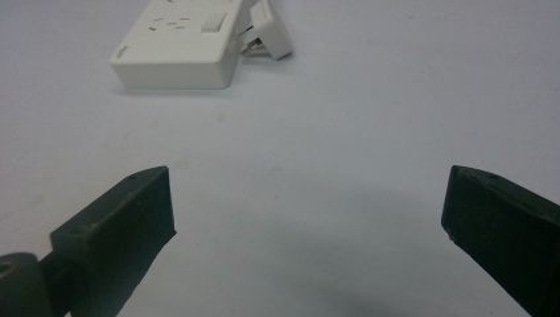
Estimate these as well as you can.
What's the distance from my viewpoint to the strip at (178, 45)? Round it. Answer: Around 21 centimetres.
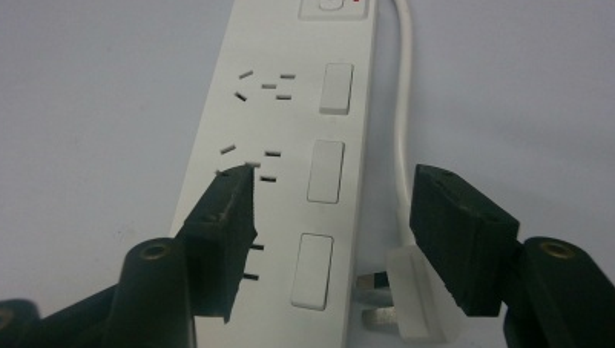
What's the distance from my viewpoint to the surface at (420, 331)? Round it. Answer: Around 12 centimetres.
